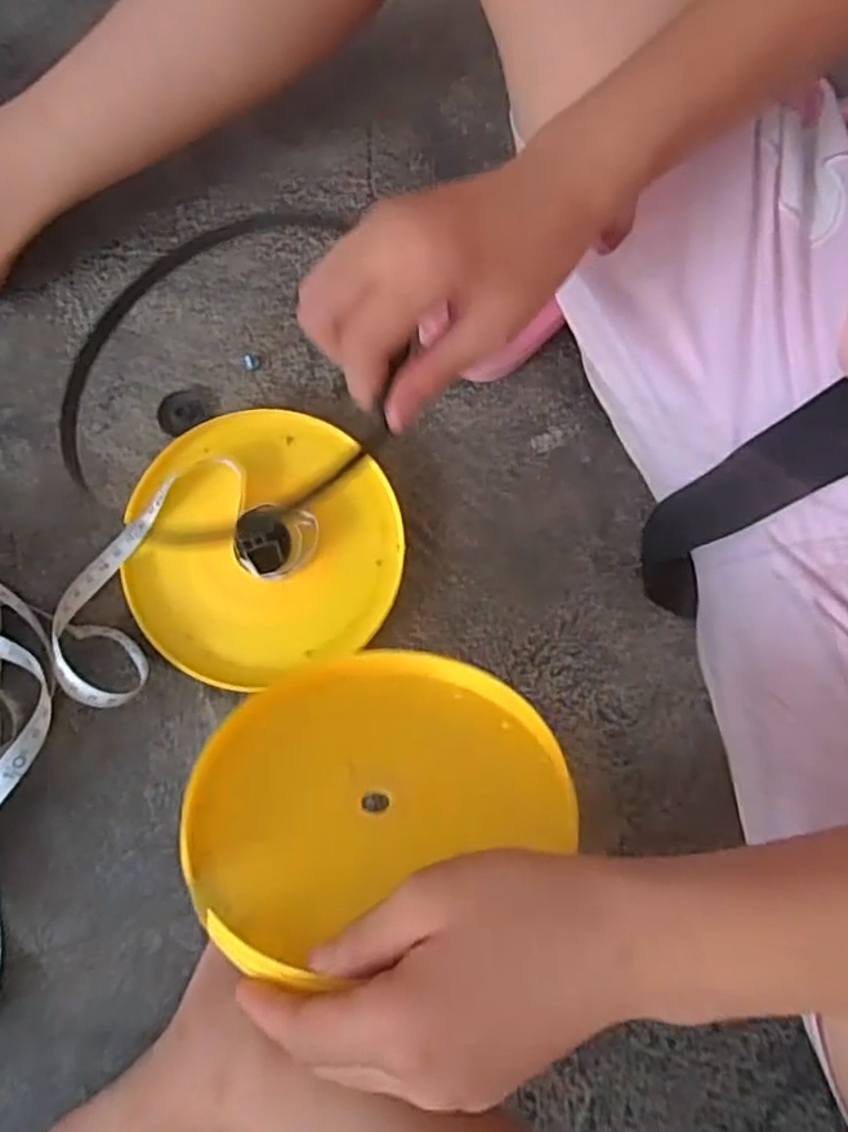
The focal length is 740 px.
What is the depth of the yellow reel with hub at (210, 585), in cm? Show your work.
Endpoints: (120, 569), (404, 569)
Actual size ≈ 15.5 cm
Size in the image = 404 - 120 = 284 px
Distance from the camera = focal length · actual size / size in the image = 740 · 15.5 / 284 = 40.4 cm
